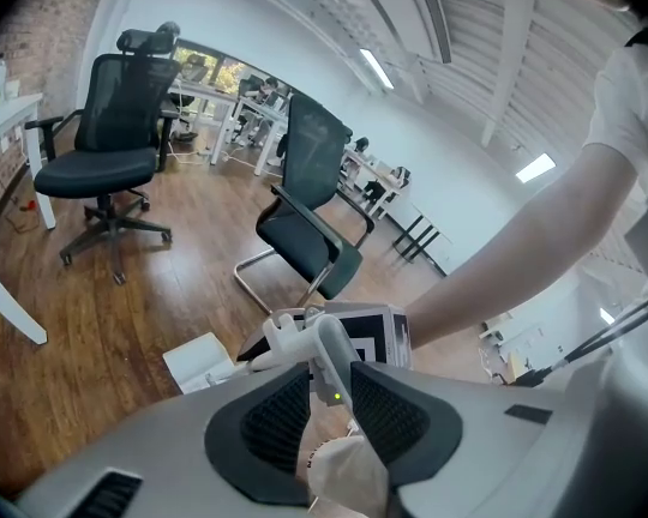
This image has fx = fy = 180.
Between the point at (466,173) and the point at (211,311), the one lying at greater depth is the point at (466,173).
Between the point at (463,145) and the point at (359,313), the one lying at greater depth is the point at (463,145).
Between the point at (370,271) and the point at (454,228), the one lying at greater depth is the point at (454,228).
